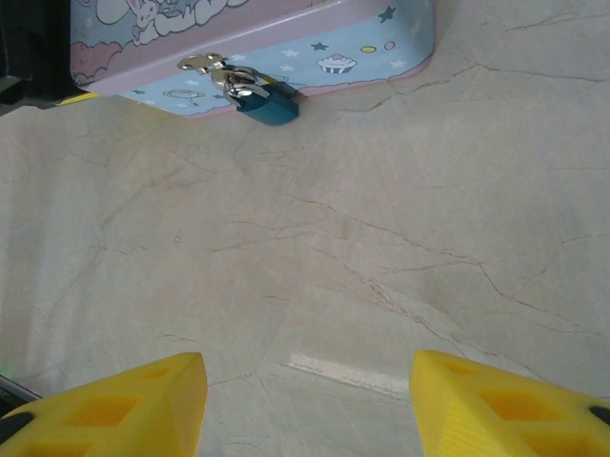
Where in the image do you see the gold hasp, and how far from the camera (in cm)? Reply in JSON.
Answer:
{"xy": [202, 63], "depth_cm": 16.0}

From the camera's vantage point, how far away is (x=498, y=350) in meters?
0.156

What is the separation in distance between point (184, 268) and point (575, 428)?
23.4cm

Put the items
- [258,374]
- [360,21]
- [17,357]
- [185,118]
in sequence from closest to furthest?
[360,21], [258,374], [185,118], [17,357]

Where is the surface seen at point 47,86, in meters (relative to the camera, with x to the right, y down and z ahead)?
(-0.136, -0.077, 0.199)

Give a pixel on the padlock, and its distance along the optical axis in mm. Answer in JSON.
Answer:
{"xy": [267, 103], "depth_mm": 190}

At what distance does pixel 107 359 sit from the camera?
0.303 m

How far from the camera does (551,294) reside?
147 millimetres

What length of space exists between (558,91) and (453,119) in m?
0.039

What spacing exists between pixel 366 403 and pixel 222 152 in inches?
6.61

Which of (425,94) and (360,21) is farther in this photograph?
(425,94)

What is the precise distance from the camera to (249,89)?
18.0 centimetres

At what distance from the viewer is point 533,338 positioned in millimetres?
150

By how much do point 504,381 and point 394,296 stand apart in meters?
0.108

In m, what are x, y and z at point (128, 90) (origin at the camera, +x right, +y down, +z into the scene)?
(-0.089, -0.072, 0.193)

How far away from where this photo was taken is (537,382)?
72 mm

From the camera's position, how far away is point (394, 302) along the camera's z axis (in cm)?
18.0

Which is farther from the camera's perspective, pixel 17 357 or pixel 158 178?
pixel 17 357

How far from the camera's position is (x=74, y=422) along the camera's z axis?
65mm

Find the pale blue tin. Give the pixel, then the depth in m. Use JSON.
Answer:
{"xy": [257, 29], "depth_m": 0.132}
